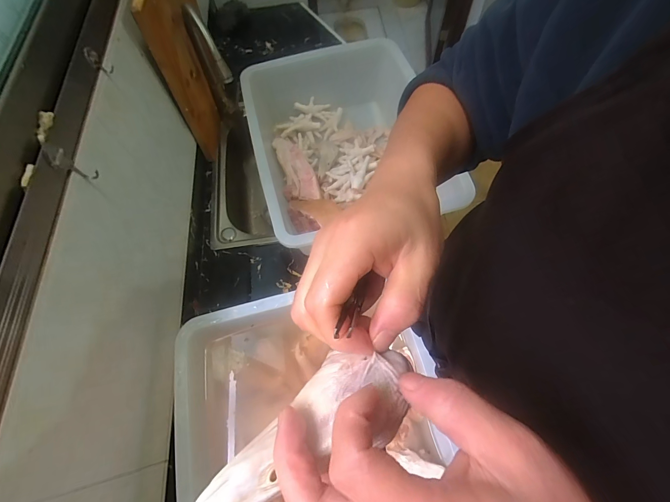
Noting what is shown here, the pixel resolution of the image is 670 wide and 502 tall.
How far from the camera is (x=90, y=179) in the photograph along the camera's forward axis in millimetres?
413

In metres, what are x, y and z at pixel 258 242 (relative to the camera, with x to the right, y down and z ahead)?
(-0.175, -0.020, 0.749)

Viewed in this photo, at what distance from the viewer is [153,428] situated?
0.486m

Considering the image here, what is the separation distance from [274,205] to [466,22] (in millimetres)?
956

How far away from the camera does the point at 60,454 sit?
1.070 feet

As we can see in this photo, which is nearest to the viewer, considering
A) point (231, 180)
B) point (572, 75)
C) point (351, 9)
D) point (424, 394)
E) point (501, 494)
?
point (501, 494)

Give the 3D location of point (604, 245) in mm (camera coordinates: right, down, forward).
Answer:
(222, -4, 272)

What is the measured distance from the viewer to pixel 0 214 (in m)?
0.307

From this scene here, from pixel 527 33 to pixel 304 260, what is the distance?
1.885 ft

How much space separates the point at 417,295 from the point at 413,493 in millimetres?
87

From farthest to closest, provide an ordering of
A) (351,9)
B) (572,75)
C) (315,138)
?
(351,9) → (315,138) → (572,75)

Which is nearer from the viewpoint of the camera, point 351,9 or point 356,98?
point 356,98

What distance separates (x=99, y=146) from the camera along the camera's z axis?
17.58 inches

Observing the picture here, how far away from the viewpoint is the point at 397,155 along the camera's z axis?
0.775ft

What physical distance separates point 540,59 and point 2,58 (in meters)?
0.498

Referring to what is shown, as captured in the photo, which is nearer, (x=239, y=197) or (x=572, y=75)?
(x=572, y=75)

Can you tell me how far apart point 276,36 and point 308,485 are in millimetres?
1192

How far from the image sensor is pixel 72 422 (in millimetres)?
344

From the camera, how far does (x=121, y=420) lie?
41.8 cm

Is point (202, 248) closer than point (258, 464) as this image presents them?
No

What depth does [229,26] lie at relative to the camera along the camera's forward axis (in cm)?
99.0

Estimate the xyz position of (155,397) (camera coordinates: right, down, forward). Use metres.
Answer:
(-0.273, 0.222, 0.500)

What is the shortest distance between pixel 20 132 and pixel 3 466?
12.47 inches
